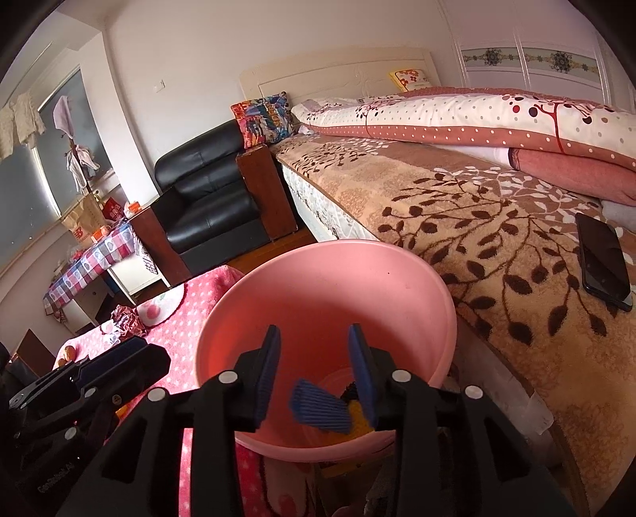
Q: What distance separates the surface at (405, 400) from the camera?
A: approx. 6.7cm
Q: Can you measure the surface at (179, 339) to the surface at (123, 257)?
A: approx. 141.2cm
Q: Need depth of the surface at (179, 339) from the camera.
A: approx. 26.8cm
